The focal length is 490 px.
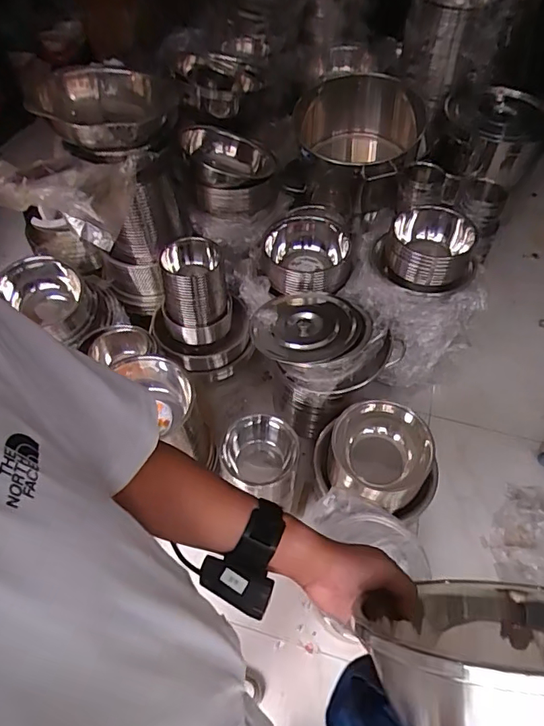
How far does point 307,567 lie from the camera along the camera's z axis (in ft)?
1.519

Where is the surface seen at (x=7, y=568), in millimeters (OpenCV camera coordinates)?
(-121, 94, 225)

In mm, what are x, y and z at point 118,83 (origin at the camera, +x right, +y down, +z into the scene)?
(-434, -791, 1367)

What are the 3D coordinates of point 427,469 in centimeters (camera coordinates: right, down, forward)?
(37.0, 25.3, 115.8)

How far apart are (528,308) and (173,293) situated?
1316 millimetres

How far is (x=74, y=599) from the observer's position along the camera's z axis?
25.4 cm

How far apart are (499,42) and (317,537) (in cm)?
223.8

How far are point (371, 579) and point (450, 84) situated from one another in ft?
7.090

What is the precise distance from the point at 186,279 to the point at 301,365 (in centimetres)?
47.3

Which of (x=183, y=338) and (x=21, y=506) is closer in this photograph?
(x=21, y=506)

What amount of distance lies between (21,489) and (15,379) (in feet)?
0.230

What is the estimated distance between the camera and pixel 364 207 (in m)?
1.770

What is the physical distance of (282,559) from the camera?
46.8 cm

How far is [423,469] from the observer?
1.155m

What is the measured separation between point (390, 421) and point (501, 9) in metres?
1.651

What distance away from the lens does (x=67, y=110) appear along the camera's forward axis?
1305 mm

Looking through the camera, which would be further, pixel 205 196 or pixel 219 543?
pixel 205 196

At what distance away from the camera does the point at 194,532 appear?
18.12 inches

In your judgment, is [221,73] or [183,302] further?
[221,73]

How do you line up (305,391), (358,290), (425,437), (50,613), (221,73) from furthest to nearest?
(221,73), (358,290), (305,391), (425,437), (50,613)

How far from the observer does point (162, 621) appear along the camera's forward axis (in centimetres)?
32.8

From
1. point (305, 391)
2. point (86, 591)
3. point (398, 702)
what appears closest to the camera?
point (86, 591)

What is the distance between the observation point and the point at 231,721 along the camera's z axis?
390 millimetres
